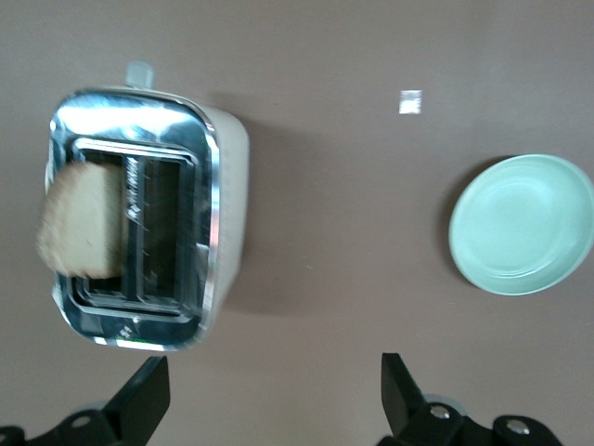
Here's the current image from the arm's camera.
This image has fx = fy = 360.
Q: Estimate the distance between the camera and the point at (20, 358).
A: 22.3 in
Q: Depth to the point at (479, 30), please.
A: 17.7 in
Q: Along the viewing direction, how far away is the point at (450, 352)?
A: 22.0 in
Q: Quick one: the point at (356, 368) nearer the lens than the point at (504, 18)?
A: no
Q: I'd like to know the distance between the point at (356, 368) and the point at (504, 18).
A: 20.7 in
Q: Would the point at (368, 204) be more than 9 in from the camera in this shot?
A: yes
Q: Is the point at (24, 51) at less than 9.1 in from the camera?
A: no
